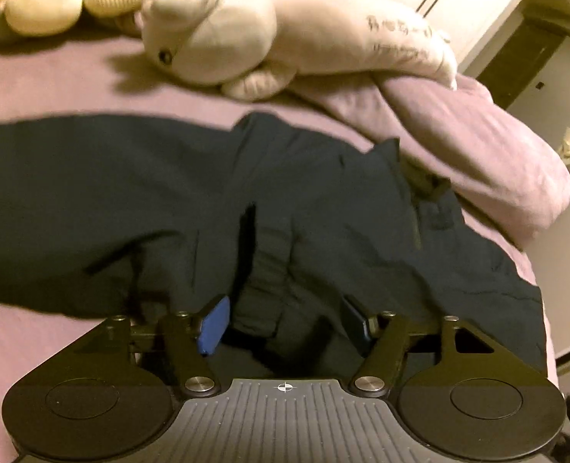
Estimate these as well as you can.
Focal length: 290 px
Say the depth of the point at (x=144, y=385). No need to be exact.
approx. 6 cm

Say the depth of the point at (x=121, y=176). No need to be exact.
approx. 17 cm

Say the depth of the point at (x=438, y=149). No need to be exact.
approx. 44 cm

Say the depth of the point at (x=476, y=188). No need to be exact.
approx. 45 cm

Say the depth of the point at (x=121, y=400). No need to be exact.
approx. 5 cm

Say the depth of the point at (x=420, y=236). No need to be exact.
approx. 32 cm

